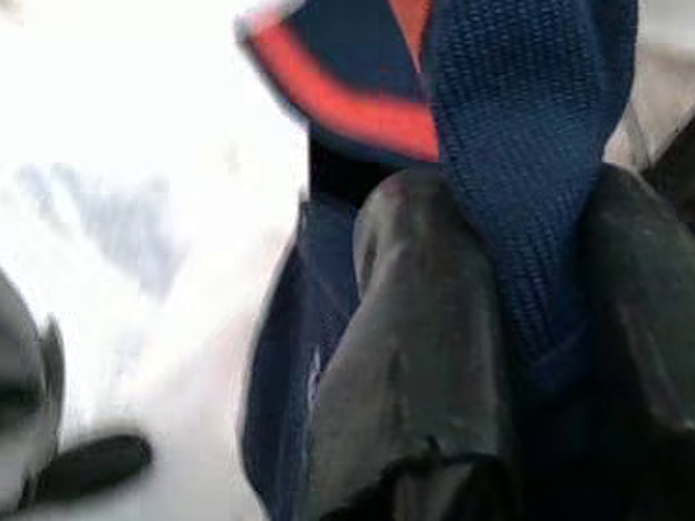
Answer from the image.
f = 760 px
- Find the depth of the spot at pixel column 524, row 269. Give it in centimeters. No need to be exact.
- Somewhere near 7 centimeters.
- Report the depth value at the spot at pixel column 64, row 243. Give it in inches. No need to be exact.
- It's roughly 38 inches from the lens.
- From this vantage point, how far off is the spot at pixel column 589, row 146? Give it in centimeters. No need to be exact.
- Depth: 7 centimeters.
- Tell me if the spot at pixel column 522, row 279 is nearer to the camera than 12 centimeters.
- yes
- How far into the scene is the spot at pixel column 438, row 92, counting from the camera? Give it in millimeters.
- 74 millimeters from the camera.
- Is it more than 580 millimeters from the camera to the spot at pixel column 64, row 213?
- yes
